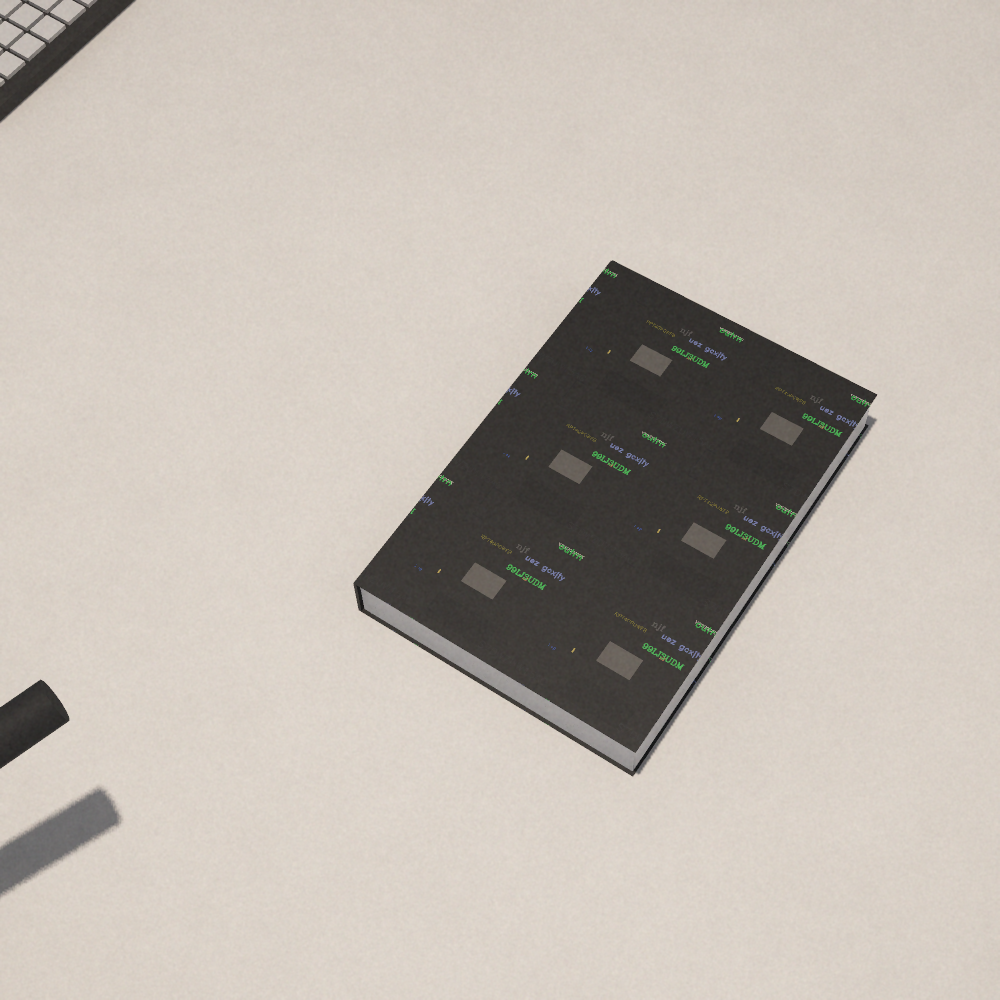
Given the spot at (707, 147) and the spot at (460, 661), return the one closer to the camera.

spot at (460, 661)

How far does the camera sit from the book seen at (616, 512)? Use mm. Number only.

936

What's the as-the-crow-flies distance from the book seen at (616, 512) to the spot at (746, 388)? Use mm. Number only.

107

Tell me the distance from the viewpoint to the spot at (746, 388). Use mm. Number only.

973

